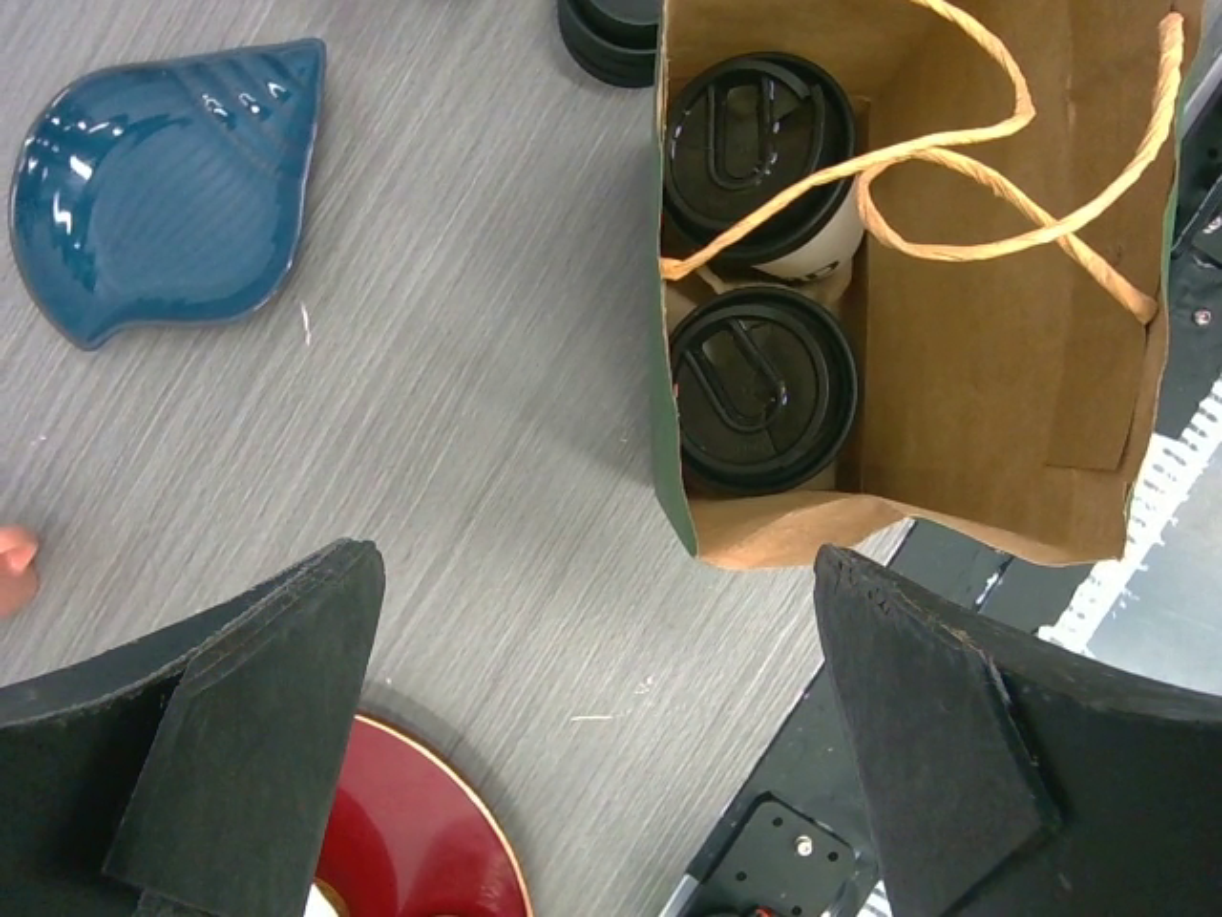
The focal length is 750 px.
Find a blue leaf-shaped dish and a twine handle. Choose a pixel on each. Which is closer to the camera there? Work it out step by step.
Blue leaf-shaped dish: pixel (159, 201), depth ≈ 43.1 cm
Twine handle: pixel (676, 272), depth ≈ 18.7 cm
Comparison: 18.7 < 43.1
Closer to the camera: twine handle
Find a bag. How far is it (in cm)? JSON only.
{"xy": [1012, 371], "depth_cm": 25.8}
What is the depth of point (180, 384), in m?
0.448
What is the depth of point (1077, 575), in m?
0.448
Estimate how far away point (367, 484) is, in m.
0.450
